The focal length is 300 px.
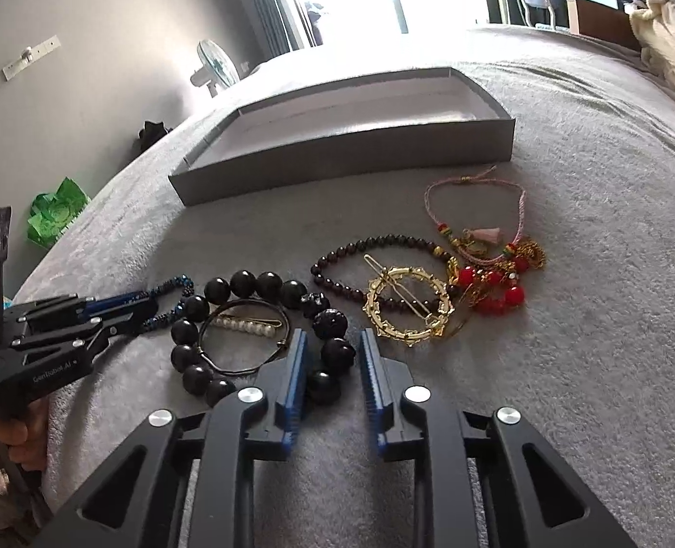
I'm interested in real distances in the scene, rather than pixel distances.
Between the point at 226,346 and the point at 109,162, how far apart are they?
1.605m

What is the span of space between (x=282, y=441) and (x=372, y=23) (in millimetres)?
3065

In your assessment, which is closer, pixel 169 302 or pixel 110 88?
pixel 169 302

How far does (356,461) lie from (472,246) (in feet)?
0.392

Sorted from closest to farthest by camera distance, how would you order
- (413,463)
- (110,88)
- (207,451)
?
(207,451) → (413,463) → (110,88)

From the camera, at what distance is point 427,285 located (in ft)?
0.452

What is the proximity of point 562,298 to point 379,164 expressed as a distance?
0.154 m

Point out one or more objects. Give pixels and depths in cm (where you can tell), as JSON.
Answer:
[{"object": "green bag", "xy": [57, 212]}, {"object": "pink cord bracelet", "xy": [479, 203]}, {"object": "fan", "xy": [214, 65], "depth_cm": 133.8}, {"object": "gold ring clip", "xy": [407, 309]}, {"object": "pearl clip", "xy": [248, 326], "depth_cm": 14.1}, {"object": "big black bead bracelet", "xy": [257, 285]}]

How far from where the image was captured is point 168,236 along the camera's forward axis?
22.7 centimetres

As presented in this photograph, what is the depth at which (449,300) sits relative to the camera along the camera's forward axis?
129mm

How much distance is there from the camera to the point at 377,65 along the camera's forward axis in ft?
1.567

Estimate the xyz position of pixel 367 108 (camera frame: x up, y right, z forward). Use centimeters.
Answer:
(19.5, 3.6, 31.1)

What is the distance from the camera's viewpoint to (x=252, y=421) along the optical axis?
0.066 m

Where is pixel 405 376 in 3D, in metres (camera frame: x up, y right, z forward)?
(-0.031, 0.021, 0.085)

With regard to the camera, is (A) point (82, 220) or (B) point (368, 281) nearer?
(B) point (368, 281)

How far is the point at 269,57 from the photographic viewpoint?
200.7cm

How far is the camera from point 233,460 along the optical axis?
49 millimetres

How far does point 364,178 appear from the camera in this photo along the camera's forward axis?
8.30 inches
